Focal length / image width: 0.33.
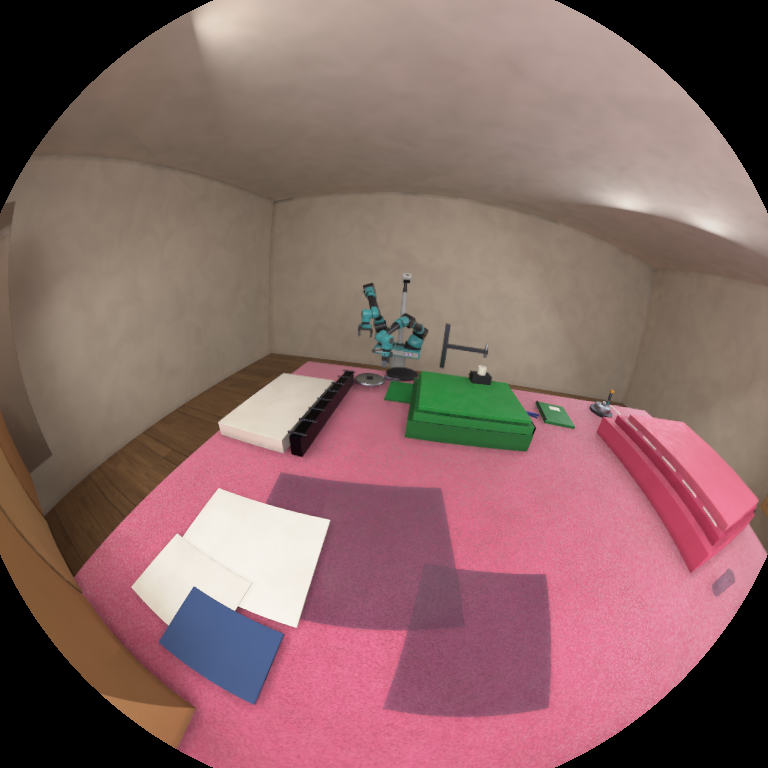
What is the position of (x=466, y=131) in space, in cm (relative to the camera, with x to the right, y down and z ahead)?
(72.1, -220.6, 133.6)

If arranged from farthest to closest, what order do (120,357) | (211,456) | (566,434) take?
(120,357)
(566,434)
(211,456)

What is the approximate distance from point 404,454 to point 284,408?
71.2cm

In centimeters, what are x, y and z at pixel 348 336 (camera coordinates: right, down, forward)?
(-62.7, -83.9, 439.4)

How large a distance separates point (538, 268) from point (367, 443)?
403.2cm

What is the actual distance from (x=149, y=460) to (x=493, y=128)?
4.321 m

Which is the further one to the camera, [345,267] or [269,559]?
[345,267]

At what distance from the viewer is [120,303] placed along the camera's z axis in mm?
1471

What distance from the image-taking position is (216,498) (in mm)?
786

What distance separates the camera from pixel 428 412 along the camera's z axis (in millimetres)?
1292

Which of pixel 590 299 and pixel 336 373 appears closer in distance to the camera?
pixel 336 373

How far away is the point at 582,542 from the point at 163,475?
2.915 m

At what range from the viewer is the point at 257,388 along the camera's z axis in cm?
329.3

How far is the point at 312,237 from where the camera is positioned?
149.03 inches

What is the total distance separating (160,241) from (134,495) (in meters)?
2.641

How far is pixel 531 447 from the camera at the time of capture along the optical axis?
4.247ft

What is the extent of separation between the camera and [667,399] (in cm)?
248.2

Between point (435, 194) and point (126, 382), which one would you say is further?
point (435, 194)

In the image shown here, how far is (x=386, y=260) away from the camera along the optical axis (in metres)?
3.780

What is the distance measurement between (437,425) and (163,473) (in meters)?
2.352

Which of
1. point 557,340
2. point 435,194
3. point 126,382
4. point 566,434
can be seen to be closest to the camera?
point 566,434

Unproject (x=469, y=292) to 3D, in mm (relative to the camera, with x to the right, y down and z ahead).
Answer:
(1381, -1478, 3755)

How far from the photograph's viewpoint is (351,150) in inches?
75.60
